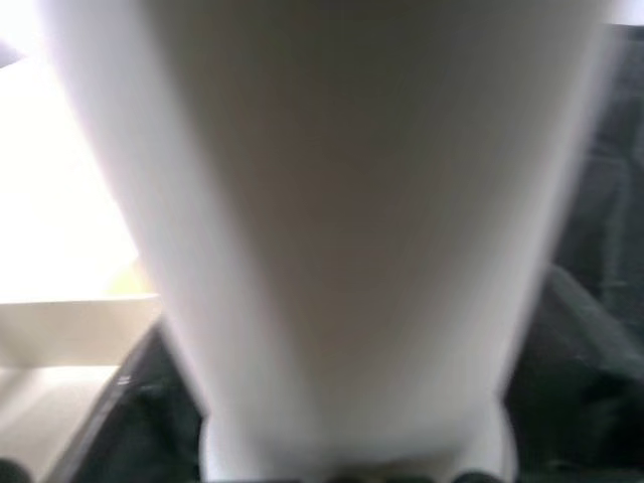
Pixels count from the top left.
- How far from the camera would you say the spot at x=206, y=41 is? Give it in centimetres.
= 3.7
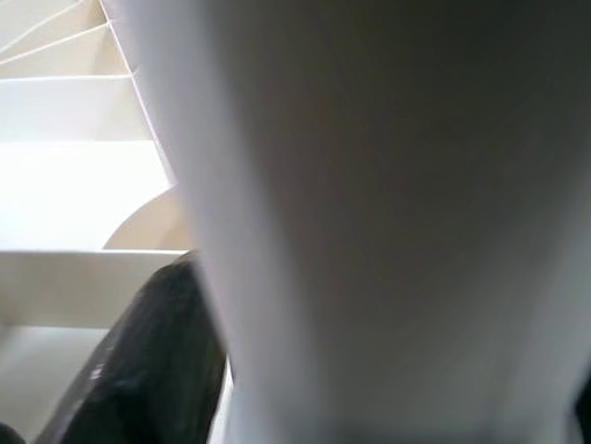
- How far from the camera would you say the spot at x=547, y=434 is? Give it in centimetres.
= 6.4
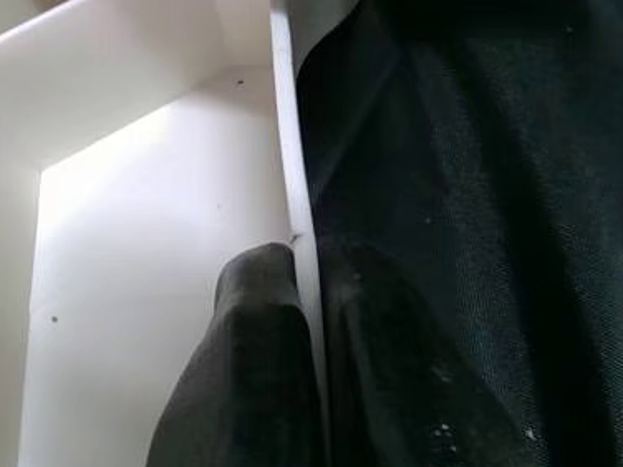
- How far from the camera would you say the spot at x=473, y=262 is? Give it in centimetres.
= 13.9
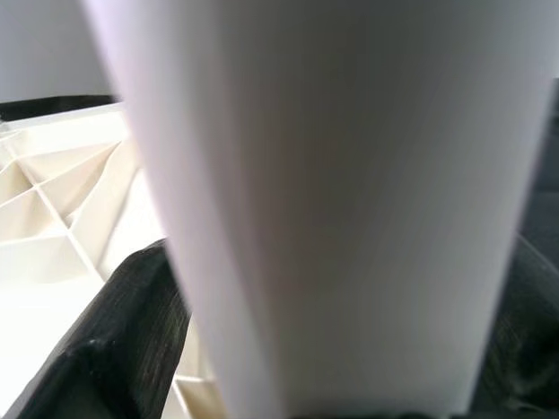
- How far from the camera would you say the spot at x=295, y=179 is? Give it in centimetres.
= 4.8
